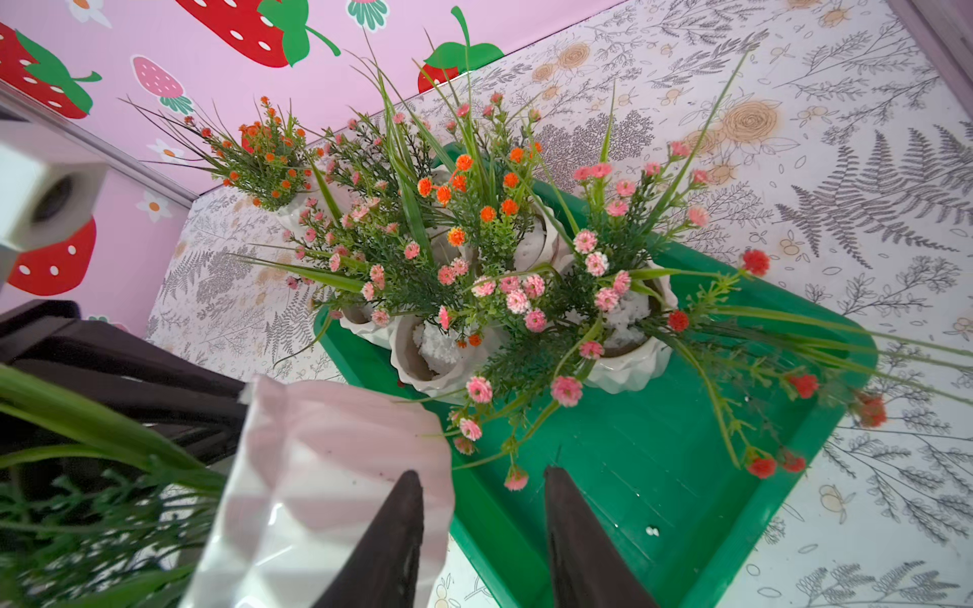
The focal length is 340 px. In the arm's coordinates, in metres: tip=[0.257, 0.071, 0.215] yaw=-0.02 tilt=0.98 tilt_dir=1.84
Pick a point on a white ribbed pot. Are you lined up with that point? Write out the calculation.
White ribbed pot: at (623, 372)
Going straight down, the gripper lands at: (588, 484)
Gap right in the image ~ 0.040 m
Gap up in the image ~ 0.064 m
Image right, in the arm's axes = (cos(yaw), sin(yaw)) = (cos(-0.02), sin(-0.02)) = (1.000, -0.020)
Image up, in the arm's axes = (-sin(yaw), cos(yaw)) = (0.020, 1.000)
Move = gap right * image right + gap up * image up = 0.040 * (1.000, -0.020) + 0.064 * (0.020, 1.000) = (0.041, 0.063) m
New position = tip + move = (0.257, 0.071) + (0.041, 0.063) = (0.298, 0.134) m
Distance to move = sqrt(0.041**2 + 0.063**2) = 0.075 m
Lined up (within 0.02 m)? 0.075 >= 0.02, so no
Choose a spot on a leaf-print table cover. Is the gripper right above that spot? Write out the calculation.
Leaf-print table cover: at (839, 153)
Going straight down, the gripper lands at: (588, 484)
Gap right in the image ~ 0.226 m
Gap up in the image ~ 0.223 m
Image right, in the arm's axes = (cos(yaw), sin(yaw)) = (cos(-0.02), sin(-0.02)) = (1.000, -0.020)
Image up, in the arm's axes = (-sin(yaw), cos(yaw)) = (0.020, 1.000)
Move = gap right * image right + gap up * image up = 0.226 * (1.000, -0.020) + 0.223 * (0.020, 1.000) = (0.230, 0.218) m
New position = tip + move = (0.257, 0.071) + (0.230, 0.218) = (0.487, 0.289) m
Distance to move = sqrt(0.230**2 + 0.218**2) = 0.317 m
Lined up (within 0.02 m)? 0.317 >= 0.02, so no
